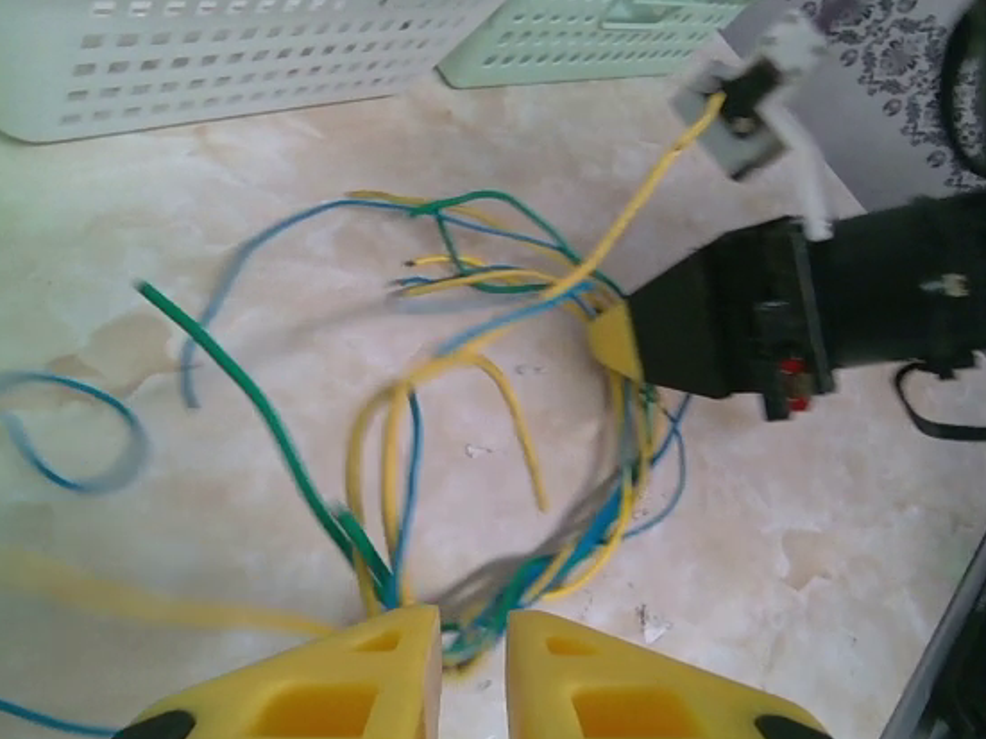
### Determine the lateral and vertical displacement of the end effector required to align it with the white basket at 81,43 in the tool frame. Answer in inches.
Left 4.5 inches and up 2.8 inches.

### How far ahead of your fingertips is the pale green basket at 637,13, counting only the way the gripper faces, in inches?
15.2 inches.

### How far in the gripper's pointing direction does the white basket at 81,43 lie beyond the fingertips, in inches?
6.0 inches.

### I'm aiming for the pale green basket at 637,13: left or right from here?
Right.

